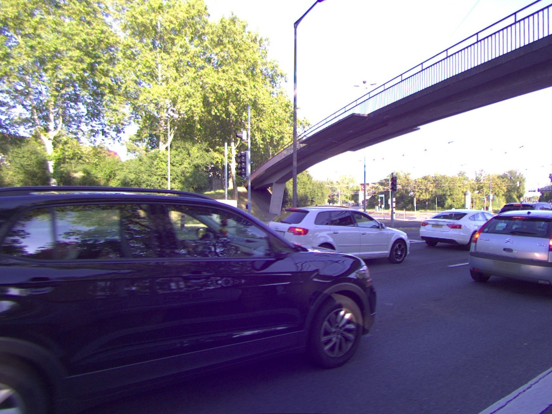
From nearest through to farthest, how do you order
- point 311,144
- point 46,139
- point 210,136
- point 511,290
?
point 511,290, point 311,144, point 46,139, point 210,136

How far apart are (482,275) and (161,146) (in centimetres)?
3799

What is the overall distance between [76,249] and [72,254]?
0.04 meters

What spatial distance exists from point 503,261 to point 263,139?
44.2 m

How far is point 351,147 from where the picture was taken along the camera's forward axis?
98.4 ft

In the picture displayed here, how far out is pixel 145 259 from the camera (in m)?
3.18

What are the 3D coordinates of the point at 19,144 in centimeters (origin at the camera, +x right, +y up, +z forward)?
(-2671, 630, 3728)

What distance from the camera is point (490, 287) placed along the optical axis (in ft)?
20.3

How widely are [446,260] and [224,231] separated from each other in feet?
26.1

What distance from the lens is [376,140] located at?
2690cm

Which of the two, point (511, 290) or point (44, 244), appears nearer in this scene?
point (44, 244)

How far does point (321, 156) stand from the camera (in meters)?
31.1

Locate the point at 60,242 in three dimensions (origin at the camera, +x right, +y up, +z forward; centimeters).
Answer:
(-144, -23, 236)

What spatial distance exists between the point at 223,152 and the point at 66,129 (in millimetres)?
17039

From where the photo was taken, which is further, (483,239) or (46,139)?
(46,139)

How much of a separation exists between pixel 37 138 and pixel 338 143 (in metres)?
34.4

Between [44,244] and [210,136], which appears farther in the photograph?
[210,136]

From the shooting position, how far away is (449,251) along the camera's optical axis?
1090 centimetres

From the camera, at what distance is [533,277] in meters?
5.55

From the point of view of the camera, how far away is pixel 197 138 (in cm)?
4650

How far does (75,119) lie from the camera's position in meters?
40.5

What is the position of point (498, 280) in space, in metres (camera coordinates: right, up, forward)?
(4.72, -1.49, 6.92)

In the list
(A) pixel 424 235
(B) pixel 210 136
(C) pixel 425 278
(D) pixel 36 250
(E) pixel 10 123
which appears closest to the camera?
(D) pixel 36 250
